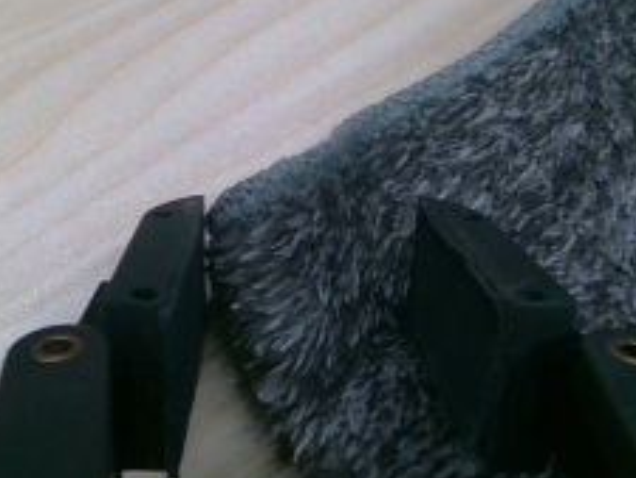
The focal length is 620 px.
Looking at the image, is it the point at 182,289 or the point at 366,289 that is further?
the point at 366,289

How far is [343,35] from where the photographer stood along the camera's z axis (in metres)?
0.142

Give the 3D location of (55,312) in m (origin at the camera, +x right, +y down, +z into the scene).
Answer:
(-0.049, 0.014, 0.109)

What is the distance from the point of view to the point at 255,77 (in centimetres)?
13.5

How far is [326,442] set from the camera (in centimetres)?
8.7

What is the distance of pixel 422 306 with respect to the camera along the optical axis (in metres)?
0.091

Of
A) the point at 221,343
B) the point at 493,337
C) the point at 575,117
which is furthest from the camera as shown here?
the point at 575,117

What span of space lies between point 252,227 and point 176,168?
0.036m

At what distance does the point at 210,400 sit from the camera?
0.102m

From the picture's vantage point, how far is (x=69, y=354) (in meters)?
0.065

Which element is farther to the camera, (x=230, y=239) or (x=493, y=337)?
(x=230, y=239)

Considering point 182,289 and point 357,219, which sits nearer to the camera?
point 182,289

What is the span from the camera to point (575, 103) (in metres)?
0.119

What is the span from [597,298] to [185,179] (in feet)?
0.255

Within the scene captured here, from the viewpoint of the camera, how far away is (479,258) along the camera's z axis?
3.12 inches

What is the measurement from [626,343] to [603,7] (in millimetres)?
87

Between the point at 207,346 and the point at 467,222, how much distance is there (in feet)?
0.141

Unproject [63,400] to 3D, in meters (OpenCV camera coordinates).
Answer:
(-0.025, 0.016, 0.058)

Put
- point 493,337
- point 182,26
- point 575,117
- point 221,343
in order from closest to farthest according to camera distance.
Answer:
1. point 493,337
2. point 221,343
3. point 575,117
4. point 182,26

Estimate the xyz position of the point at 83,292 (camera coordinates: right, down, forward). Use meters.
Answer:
(-0.044, 0.010, 0.111)

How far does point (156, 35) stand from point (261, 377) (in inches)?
3.43

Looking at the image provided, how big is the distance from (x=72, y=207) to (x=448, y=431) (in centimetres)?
8.0

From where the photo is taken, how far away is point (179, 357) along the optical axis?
0.076 m
